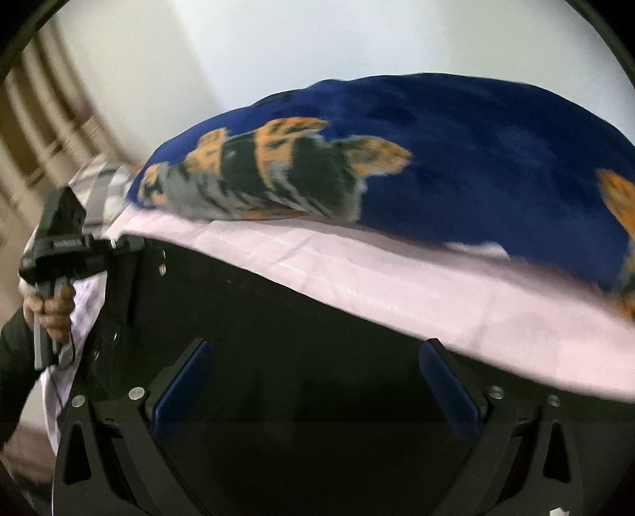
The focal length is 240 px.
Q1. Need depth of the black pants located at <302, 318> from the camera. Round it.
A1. About 18 cm.

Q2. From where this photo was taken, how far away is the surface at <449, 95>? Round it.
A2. Depth: 11 cm.

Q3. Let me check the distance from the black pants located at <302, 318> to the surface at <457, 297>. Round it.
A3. Roughly 12 cm.

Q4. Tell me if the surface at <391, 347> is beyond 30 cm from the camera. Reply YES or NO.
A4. NO

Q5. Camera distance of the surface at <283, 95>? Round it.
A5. It's roughly 20 cm from the lens.

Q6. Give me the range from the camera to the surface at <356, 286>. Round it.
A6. It's about 18 cm away.

